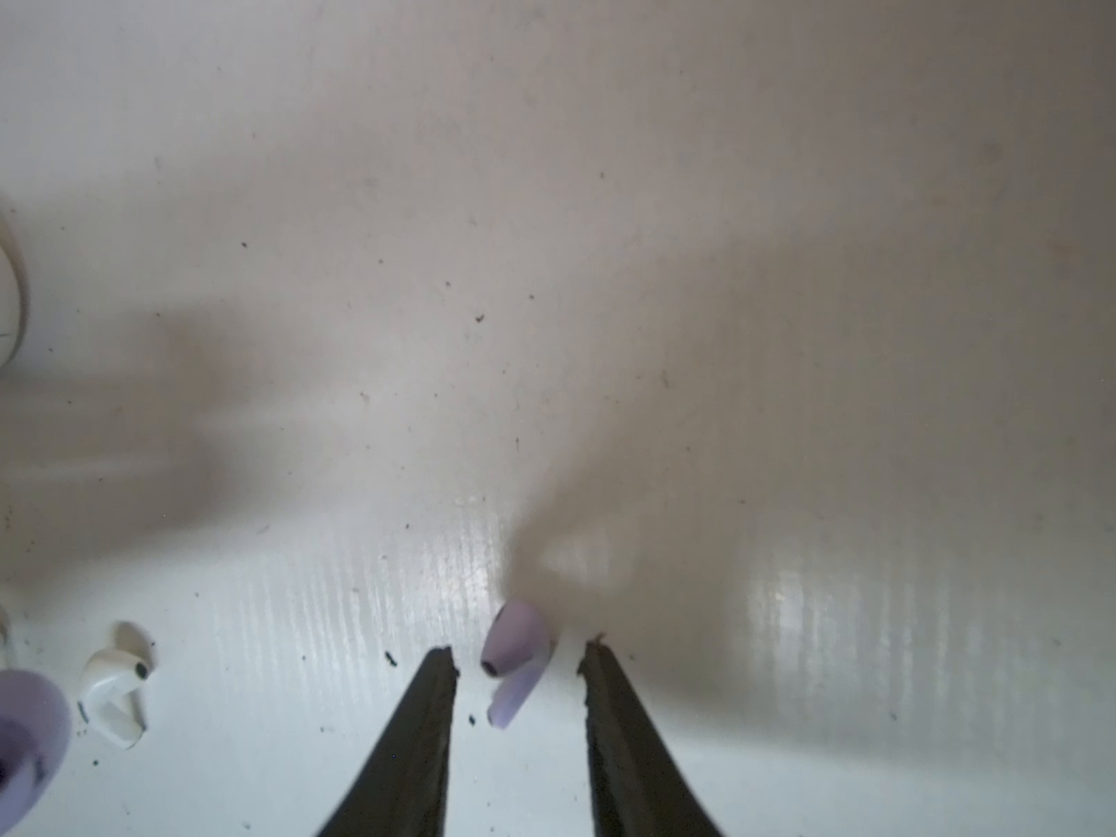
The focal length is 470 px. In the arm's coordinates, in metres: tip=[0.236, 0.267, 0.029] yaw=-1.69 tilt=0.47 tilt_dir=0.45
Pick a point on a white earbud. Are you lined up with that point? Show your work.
White earbud: pixel (117, 672)
Spot straight below the gripper: (525, 641)
Error right in the image: about -0.123 m
Error up in the image: about -0.026 m
Image right, in the arm's axes = (cos(yaw), sin(yaw)) = (cos(-1.69), sin(-1.69)) = (-0.119, -0.993)
Image up, in the arm's axes = (-sin(yaw), cos(yaw)) = (0.993, -0.119)
Move = error right * image right + error up * image up = -0.123 * (-0.119, -0.993) + (-0.026) * (0.993, -0.119) = (-0.011, 0.125) m
New position = tip + move = (0.236, 0.267) + (-0.011, 0.125) = (0.225, 0.392) m
Length of the move = sqrt((-0.011)^2 + 0.125^2) = 0.125 m
Lined up (within 0.02 m)? 0.125 >= 0.02, so no
